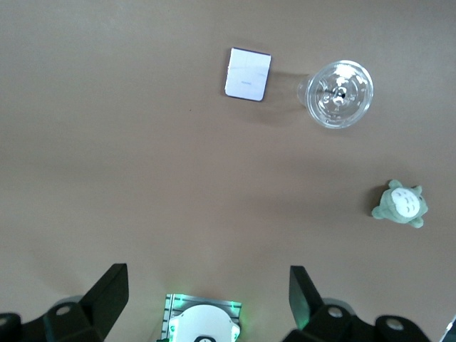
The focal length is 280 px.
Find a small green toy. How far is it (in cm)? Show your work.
Pixel: (402, 204)
Edge pixels: (396, 221), (406, 187)
Apparent size = sqrt((406 - 396)^2 + (221 - 187)^2) = 35 px
Real size: about 7.4 cm
Depth = focal length * real size / apparent size = 280 * 7.4 / 35 = 59.2 cm
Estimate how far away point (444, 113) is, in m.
0.560
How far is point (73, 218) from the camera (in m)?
0.625
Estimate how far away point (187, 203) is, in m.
0.616
